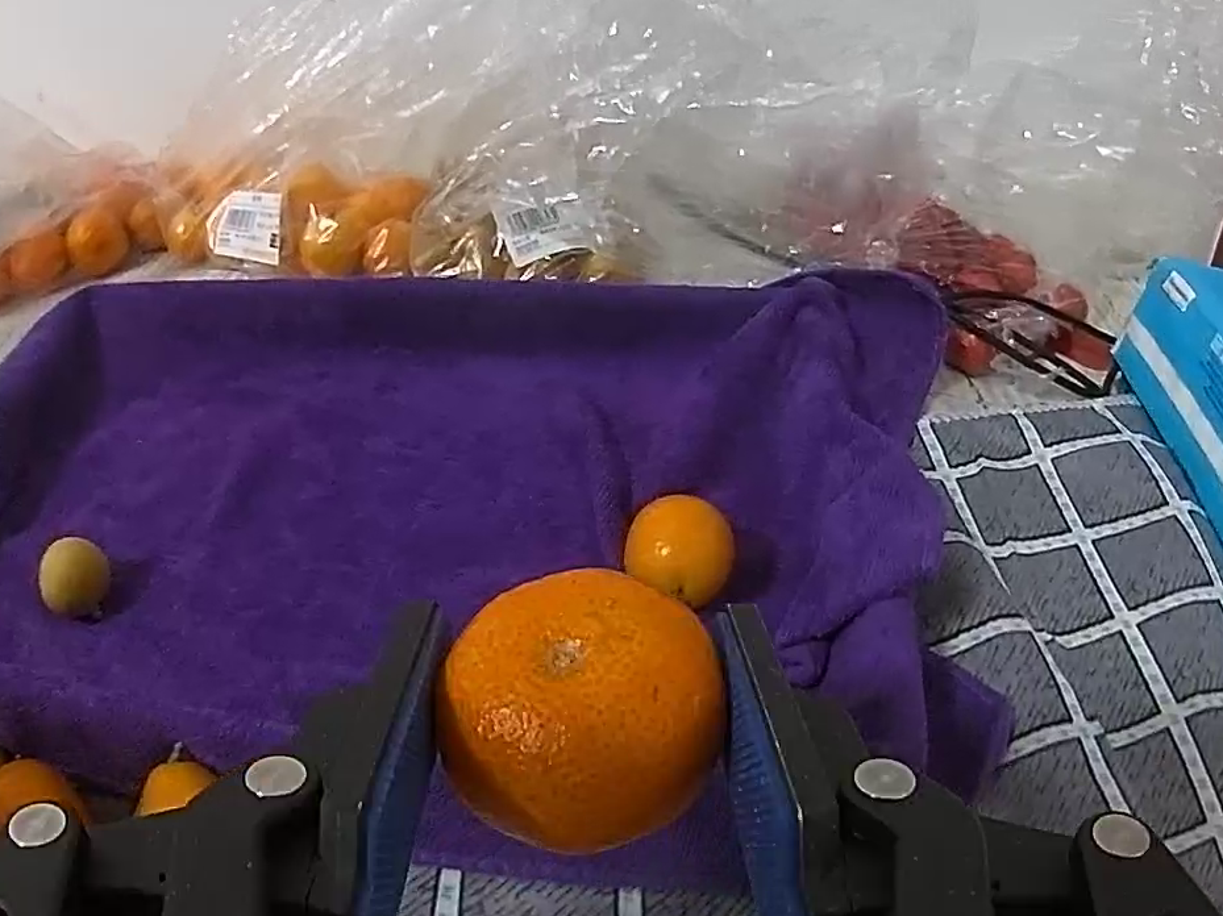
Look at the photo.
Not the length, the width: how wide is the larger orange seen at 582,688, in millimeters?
Roughly 37 mm

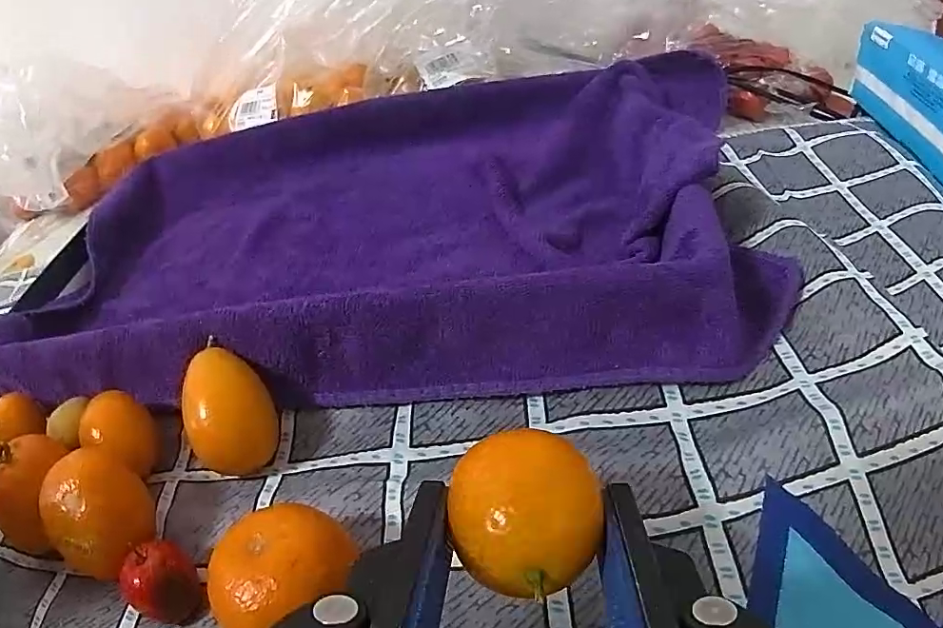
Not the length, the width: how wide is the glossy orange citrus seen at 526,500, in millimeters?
Roughly 28 mm

